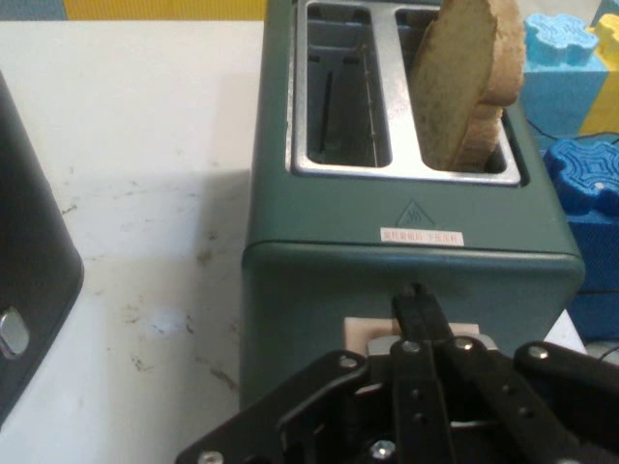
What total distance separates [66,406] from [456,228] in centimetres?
23.6

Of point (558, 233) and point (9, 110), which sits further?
point (9, 110)

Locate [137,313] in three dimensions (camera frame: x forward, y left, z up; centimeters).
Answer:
(36.4, 10.7, -5.1)

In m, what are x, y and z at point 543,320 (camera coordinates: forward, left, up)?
(0.234, -0.092, -0.035)

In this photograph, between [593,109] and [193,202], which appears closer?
[193,202]

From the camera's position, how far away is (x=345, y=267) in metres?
0.208

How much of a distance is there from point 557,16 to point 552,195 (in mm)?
994

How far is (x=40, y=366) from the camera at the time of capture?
13.22 inches

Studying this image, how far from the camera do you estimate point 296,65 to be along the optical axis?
0.913 ft

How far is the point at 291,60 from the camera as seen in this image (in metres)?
0.281

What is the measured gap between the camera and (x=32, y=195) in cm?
30.2

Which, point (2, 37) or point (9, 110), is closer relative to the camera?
point (9, 110)

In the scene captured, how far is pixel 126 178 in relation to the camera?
0.440 m

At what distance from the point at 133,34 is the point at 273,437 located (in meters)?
0.534

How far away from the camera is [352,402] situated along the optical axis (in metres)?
0.133

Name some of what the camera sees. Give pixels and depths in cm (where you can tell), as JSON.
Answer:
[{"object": "toast", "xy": [468, 82], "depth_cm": 25.5}, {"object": "lever", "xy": [361, 334]}]

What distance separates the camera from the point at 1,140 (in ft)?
0.887

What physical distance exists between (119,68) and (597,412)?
0.500 metres
